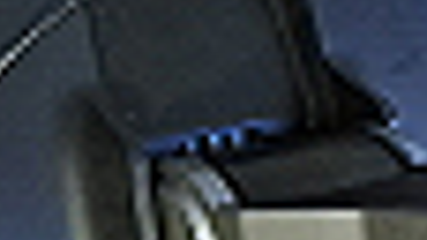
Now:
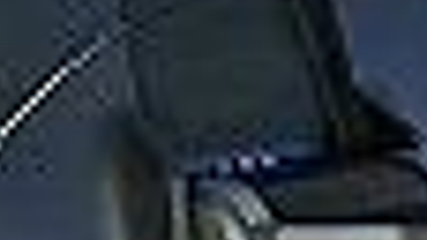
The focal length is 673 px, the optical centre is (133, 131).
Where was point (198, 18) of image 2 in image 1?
out of view
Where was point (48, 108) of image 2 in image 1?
[4, 86]
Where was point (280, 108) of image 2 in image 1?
[248, 81]
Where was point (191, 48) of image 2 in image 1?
[155, 21]
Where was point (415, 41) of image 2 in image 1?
[386, 8]
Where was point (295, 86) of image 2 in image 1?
[264, 57]
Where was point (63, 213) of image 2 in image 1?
[23, 199]
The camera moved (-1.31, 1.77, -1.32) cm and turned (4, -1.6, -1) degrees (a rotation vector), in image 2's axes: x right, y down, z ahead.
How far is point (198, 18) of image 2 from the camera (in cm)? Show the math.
Same point in image 1: out of view, so can't triangulate
Estimated depth ≈ 55.1 cm
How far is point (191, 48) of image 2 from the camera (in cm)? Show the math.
Same point in image 1: (155, 21)
Lens distortion: small
Without the rotation = (155, 21) rotated by (-4, 1.6, 1) degrees = (175, 69)
Disparity in y = 69 - 48 = 21 px
Pixels from centre = 69 - 131 = -62 px
Depth = (focal length * move down - pixels from centre * move ahead) / disparity = (673 * 1.77 - (-62) * (-1.32)) / 21 = (1191.21 - 81.84) / 21 = 1109.37 / 21 = 52.8 cm
